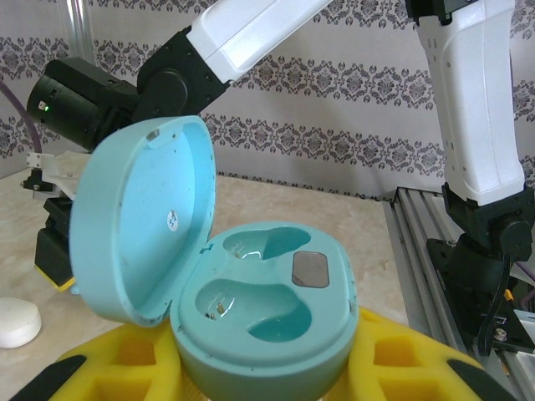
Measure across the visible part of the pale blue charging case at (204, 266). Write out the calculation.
Physical size ≈ 6.1 cm
Endpoints: (88, 162), (334, 382)
Apparent size = √((334 - 88)² + (382 - 162)²) = 330 px
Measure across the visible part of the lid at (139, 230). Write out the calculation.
Physical size ≈ 4.0 cm
Endpoints: (127, 321), (154, 119)
Apparent size = √((154 - 127)² + (321 - 119)²) = 204 px
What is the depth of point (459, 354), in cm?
6.4
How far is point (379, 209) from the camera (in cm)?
61.2
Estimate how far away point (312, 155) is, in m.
0.725
